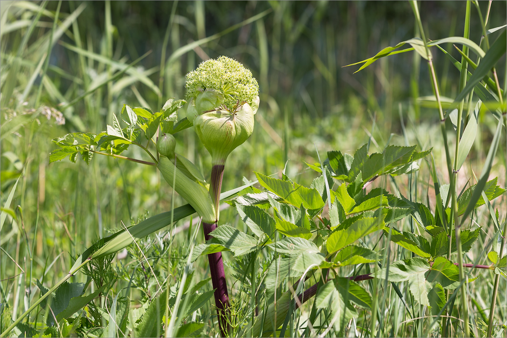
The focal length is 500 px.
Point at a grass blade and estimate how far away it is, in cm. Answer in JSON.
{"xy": [484, 170], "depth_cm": 66.4}
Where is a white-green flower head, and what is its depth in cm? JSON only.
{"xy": [220, 87], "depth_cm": 73.3}
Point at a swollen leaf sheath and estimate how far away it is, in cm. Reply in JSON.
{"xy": [188, 190], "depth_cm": 75.4}
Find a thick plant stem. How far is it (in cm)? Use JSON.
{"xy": [217, 255], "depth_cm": 79.5}
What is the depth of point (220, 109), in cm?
74.9
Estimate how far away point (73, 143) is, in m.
0.77
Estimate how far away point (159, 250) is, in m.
0.96
